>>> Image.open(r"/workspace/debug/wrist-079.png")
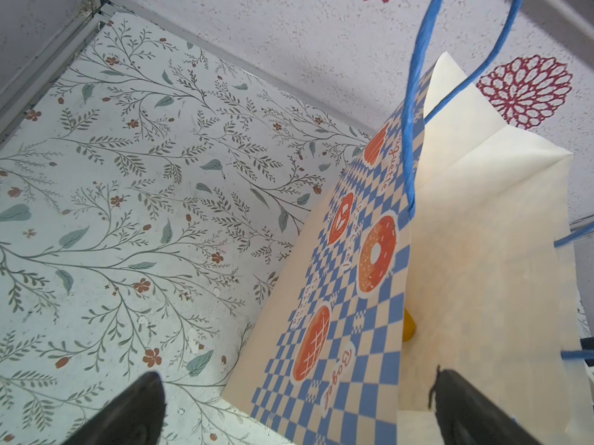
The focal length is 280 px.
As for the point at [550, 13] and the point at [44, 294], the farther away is the point at [550, 13].
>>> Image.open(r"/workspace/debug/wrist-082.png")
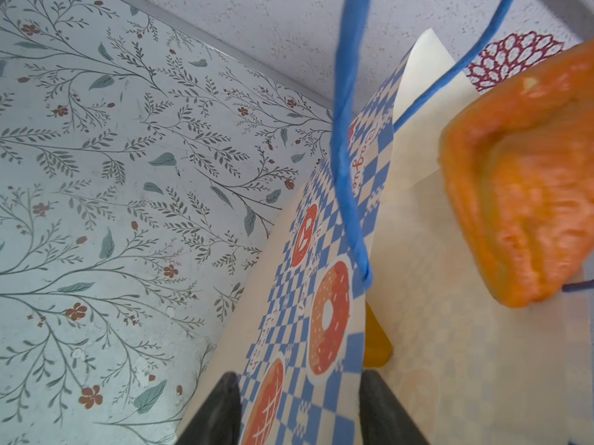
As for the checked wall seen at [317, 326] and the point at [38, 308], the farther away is the point at [38, 308].
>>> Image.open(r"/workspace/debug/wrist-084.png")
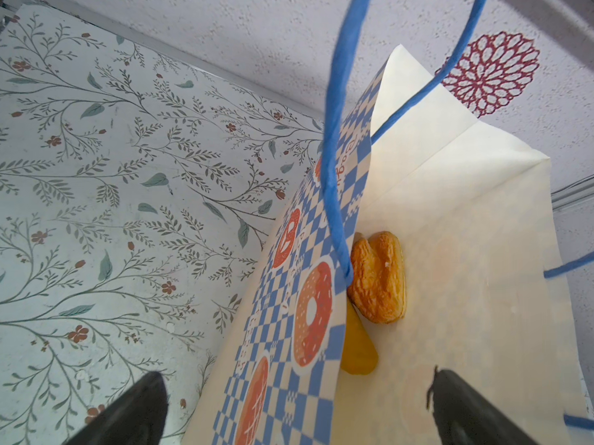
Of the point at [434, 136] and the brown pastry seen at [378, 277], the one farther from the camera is the brown pastry seen at [378, 277].
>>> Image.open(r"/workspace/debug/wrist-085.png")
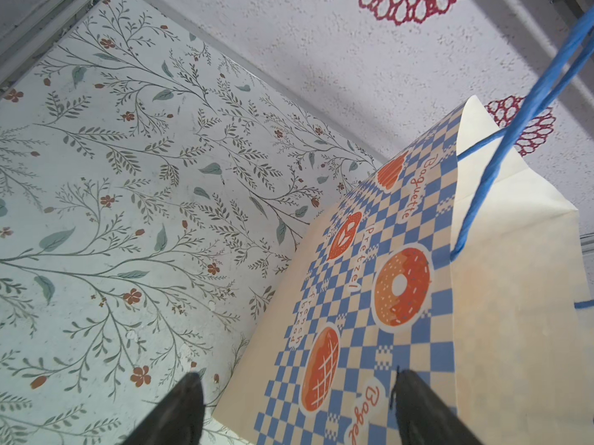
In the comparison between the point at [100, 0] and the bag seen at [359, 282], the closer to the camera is the bag seen at [359, 282].
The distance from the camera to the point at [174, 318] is 0.318 metres.
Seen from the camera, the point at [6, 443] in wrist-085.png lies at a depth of 0.230 metres.
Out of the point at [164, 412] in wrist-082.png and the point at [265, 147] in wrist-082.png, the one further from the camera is the point at [265, 147] in wrist-082.png.
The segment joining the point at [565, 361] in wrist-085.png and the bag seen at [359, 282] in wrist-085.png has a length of 0.161 metres.
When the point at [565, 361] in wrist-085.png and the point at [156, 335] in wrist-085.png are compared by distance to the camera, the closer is the point at [565, 361] in wrist-085.png.
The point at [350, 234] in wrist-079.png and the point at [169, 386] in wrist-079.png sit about 0.255 metres from each other.
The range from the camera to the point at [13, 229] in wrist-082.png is 0.282 metres.
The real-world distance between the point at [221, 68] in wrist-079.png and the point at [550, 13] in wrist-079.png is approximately 0.515 metres.
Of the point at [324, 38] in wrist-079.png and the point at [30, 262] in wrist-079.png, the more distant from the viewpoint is the point at [324, 38] in wrist-079.png.
